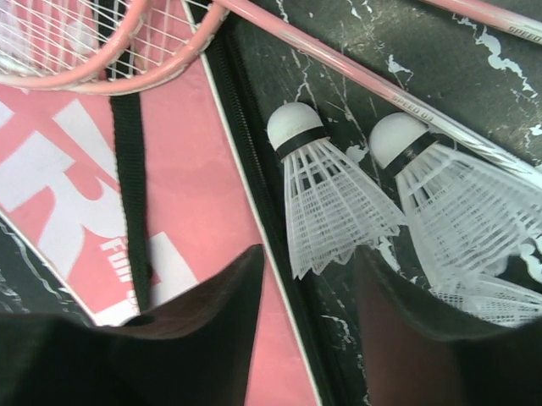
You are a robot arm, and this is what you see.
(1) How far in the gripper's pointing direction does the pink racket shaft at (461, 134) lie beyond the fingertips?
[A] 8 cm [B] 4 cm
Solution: B
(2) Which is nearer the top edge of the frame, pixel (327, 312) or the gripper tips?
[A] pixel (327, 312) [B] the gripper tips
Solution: B
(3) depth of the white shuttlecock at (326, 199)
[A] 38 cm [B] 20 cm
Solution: B
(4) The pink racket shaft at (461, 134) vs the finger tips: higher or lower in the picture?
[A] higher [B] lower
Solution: A
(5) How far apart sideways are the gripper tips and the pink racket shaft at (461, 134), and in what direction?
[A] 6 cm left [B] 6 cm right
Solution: B
